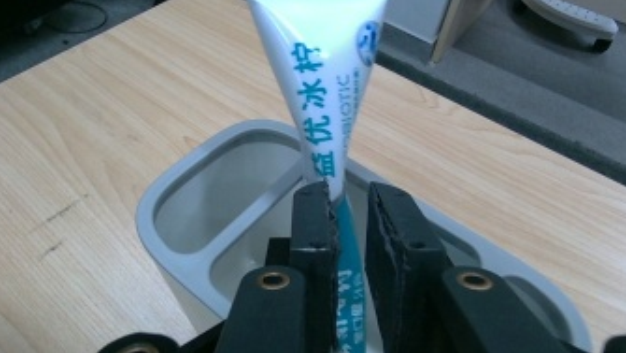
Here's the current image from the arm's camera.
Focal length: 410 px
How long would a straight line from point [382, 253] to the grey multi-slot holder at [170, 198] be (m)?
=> 0.099 metres.
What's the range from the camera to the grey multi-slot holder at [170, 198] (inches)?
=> 6.1 inches.
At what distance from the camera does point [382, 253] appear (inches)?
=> 3.4 inches.
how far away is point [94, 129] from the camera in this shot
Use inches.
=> 12.4 inches.
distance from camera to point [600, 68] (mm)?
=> 1474 millimetres.
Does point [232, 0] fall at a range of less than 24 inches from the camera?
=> Yep.
